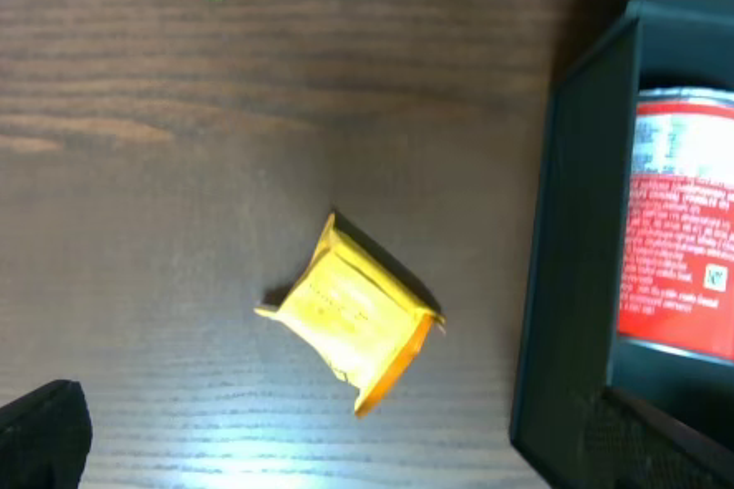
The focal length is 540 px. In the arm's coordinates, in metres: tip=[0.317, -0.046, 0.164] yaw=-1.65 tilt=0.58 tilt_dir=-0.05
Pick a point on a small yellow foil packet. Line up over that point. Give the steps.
Small yellow foil packet: pixel (352, 310)
Going straight down, the gripper lands at: (334, 338)
Error right in the image ≈ 0.007 m
Error up in the image ≈ 0.013 m
Image right, in the arm's axes = (cos(yaw), sin(yaw)) = (cos(-1.65), sin(-1.65)) = (-0.079, -0.997)
Image up, in the arm's axes = (-sin(yaw), cos(yaw)) = (0.997, -0.079)
Move = error right × image right + error up × image up = 0.007 × (-0.079, -0.997) + 0.013 × (0.997, -0.079) = (0.012, -0.008) m
Goal = tip + move = (0.317, -0.046) + (0.012, -0.008) = (0.329, -0.054) m
Length of the move = √(0.012² + (-0.008)²) = 0.014 m
Lined up before moving (within 0.02 m)? 0.014 < 0.02, so yes
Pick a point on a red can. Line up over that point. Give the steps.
Red can: pixel (705, 130)
Going straight down, the gripper lands at: (334, 338)
Error right in the image ≈ 0.142 m
Error up in the image ≈ 0.083 m
Image right, in the arm's axes = (cos(yaw), sin(yaw)) = (cos(-1.65), sin(-1.65)) = (-0.079, -0.997)
Image up, in the arm's axes = (-sin(yaw), cos(yaw)) = (0.997, -0.079)
Move = error right × image right + error up × image up = 0.142 × (-0.079, -0.997) + 0.083 × (0.997, -0.079) = (0.072, -0.148) m
Goal = tip + move = (0.317, -0.046) + (0.072, -0.148) = (0.389, -0.194) m
Length of the move = √(0.072² + (-0.148)²) = 0.165 m
Lined up before moving (within 0.02 m)? 0.165 ≥ 0.02, so no
